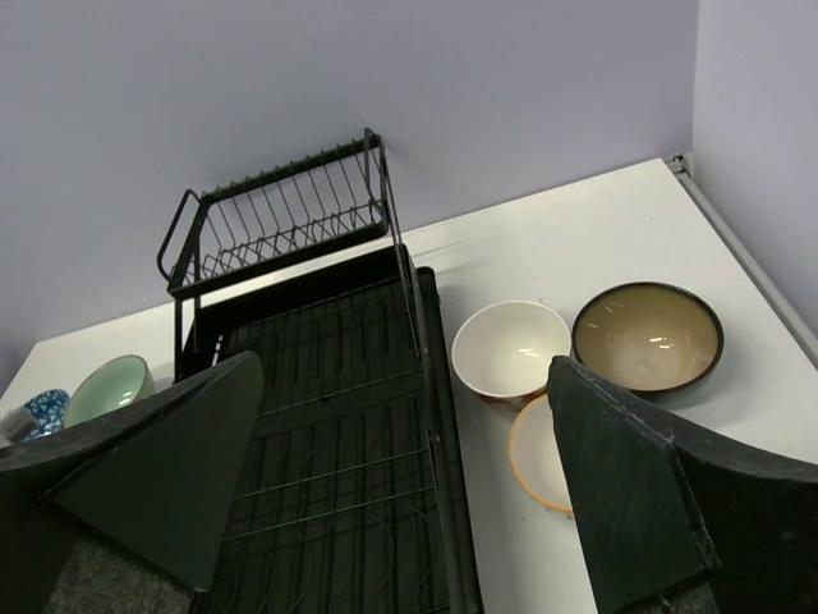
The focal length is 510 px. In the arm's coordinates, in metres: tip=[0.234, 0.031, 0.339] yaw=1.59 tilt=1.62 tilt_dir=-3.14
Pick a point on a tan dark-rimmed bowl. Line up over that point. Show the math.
Tan dark-rimmed bowl: at (648, 335)
Going straight down, the gripper lands at: (559, 610)
Gap right in the image ≈ 0.125 m
Gap up in the image ≈ 0.217 m
Image right, in the arm's axes = (cos(yaw), sin(yaw)) = (cos(1.59), sin(1.59)) = (-0.019, 1.000)
Image up, in the arm's axes = (-sin(yaw), cos(yaw)) = (-1.000, -0.019)
Move = gap right * image right + gap up * image up = 0.125 * (-0.019, 1.000) + 0.217 * (-1.000, -0.019) = (-0.219, 0.121) m
New position = tip + move = (0.234, 0.031) + (-0.219, 0.121) = (0.015, 0.152) m
Length of the move = sqrt((-0.219)^2 + 0.121^2) = 0.250 m
Lined up before moving (within 0.02 m)? 0.250 >= 0.02, so no
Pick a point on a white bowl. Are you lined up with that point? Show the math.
White bowl: at (504, 348)
Going straight down, the gripper lands at: (559, 610)
Gap right in the image ≈ -0.013 m
Gap up in the image ≈ 0.238 m
Image right, in the arm's axes = (cos(yaw), sin(yaw)) = (cos(1.59), sin(1.59)) = (-0.019, 1.000)
Image up, in the arm's axes = (-sin(yaw), cos(yaw)) = (-1.000, -0.019)
Move = gap right * image right + gap up * image up = -0.013 * (-0.019, 1.000) + 0.238 * (-1.000, -0.019) = (-0.238, -0.018) m
New position = tip + move = (0.234, 0.031) + (-0.238, -0.018) = (-0.004, 0.013) m
Length of the move = sqrt((-0.238)^2 + (-0.018)^2) = 0.239 m
Lined up (within 0.02 m)? 0.239 >= 0.02, so no
